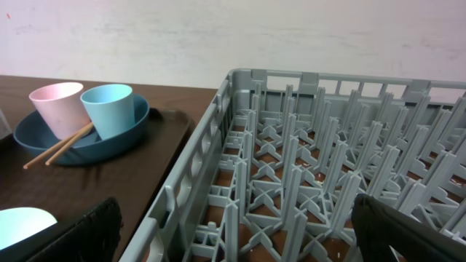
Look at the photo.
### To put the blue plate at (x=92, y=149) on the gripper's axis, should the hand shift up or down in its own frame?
To aim directly at the blue plate at (x=92, y=149), the end effector must shift, in its own frame, down.

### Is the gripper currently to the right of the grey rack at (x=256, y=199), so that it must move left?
No

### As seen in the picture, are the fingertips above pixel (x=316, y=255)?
Yes.

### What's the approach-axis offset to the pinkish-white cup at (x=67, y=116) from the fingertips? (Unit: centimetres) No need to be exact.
Around 27 cm forward.

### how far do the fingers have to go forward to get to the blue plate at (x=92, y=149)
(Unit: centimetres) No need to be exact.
Approximately 22 cm.

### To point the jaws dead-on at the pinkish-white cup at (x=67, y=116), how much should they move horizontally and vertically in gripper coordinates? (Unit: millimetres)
It's 262 mm left and 63 mm down in the gripper's frame.

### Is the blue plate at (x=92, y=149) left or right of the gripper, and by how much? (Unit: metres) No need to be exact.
I'd say 0.20 m left.

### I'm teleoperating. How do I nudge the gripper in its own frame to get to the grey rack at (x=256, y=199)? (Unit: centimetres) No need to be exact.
In the end effector's own frame, reaching the grey rack at (x=256, y=199) takes a move of 3 cm right, 12 cm down and 16 cm forward.

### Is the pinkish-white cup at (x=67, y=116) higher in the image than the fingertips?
Yes.

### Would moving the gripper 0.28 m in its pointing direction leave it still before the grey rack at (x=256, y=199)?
No

